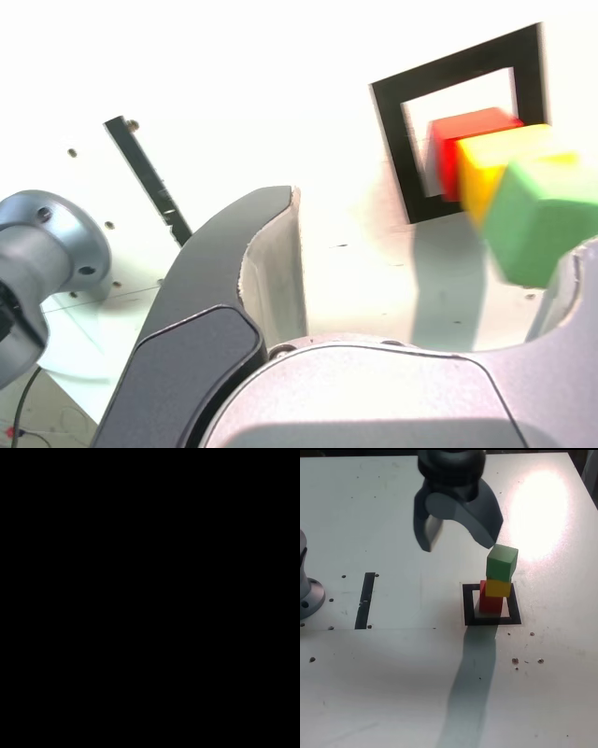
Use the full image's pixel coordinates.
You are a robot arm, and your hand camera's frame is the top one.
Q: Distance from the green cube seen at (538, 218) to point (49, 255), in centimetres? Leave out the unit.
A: 34.2
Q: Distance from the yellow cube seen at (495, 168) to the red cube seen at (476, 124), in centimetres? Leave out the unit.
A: 6.0
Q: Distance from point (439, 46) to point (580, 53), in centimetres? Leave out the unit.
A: 7.7
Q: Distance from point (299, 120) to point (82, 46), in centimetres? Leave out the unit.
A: 15.6
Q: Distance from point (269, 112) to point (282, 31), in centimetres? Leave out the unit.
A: 5.0
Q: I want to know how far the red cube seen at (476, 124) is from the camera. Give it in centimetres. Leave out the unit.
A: 20.9
